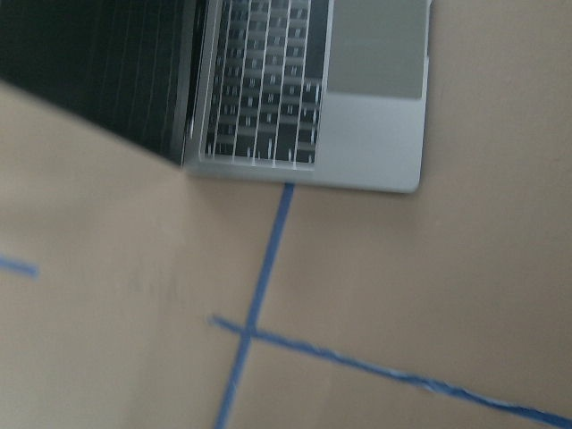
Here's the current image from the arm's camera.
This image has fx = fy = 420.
Input: 20 cm: is the surface at (118, 164) farther than that from the camera?
Output: yes
Input: what depth is the surface at (277, 133) at
[cm] Answer in a sentence.
Output: From the lens, the surface at (277, 133) is about 37.5 cm away.
Input: Depth estimate for the surface at (18, 230), please. [cm] Answer in a sentence.
Output: The depth of the surface at (18, 230) is 38.0 cm.
Input: Measure the surface at (344, 267) to the surface at (33, 156), straight line. [cm] Answer in a sentence.
Output: As the crow flies, the surface at (344, 267) to the surface at (33, 156) is 30.4 cm.
Input: Is the surface at (309, 28) more than 90 cm from where the picture was taken?
Output: no
Input: How far does the camera sit from the surface at (333, 229) in cm? Answer in a sentence.
Output: Judging by eye, the surface at (333, 229) is 36.9 cm from the camera.
